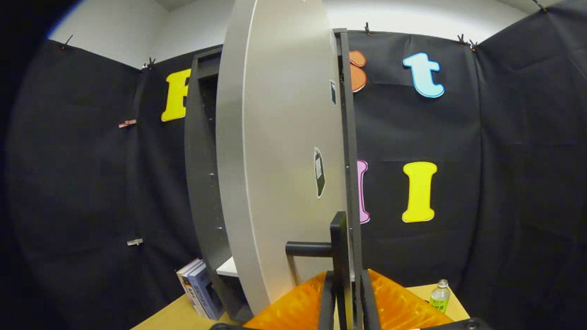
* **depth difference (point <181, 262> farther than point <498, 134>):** 26.6 cm
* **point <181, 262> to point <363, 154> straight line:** 102.8 cm
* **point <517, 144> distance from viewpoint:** 59.0 cm
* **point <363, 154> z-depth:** 86.5 cm
